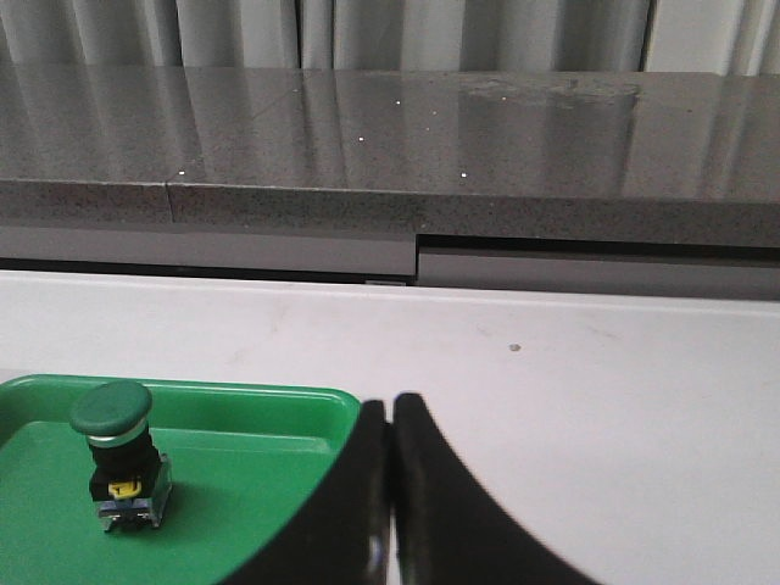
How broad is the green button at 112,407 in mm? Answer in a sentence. I'd put it at 37 mm.
